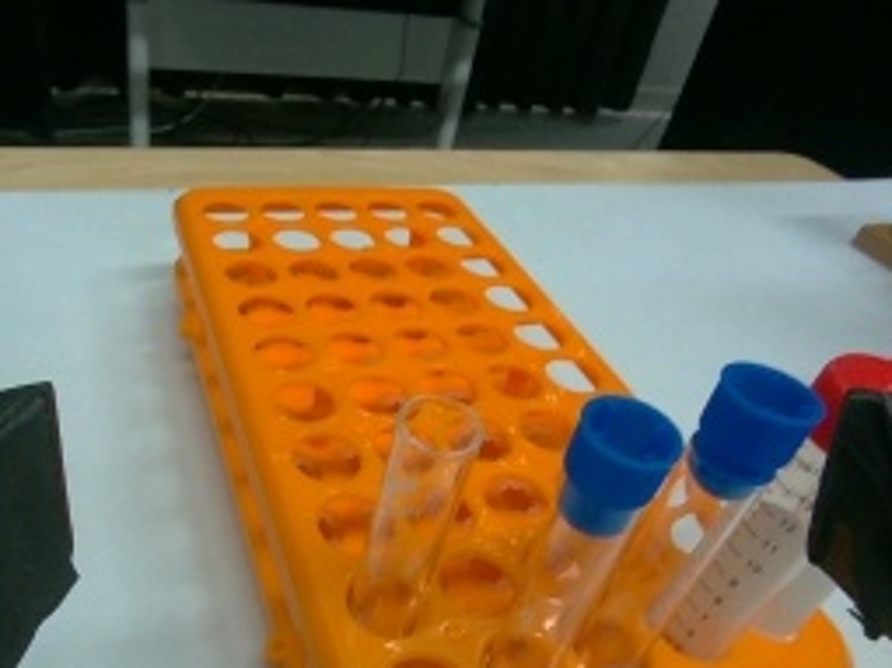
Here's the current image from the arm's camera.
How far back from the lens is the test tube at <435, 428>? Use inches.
The camera is 5.4 inches from the test tube at <435, 428>.
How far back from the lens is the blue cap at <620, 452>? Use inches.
The camera is 4.7 inches from the blue cap at <620, 452>.
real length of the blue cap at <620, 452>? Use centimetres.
2.3 centimetres.
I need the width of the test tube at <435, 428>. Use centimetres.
Around 1.3 centimetres, I'd say.
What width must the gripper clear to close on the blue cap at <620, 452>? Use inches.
My estimate is 0.6 inches.
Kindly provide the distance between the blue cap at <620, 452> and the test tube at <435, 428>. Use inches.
The distance is about 1.3 inches.
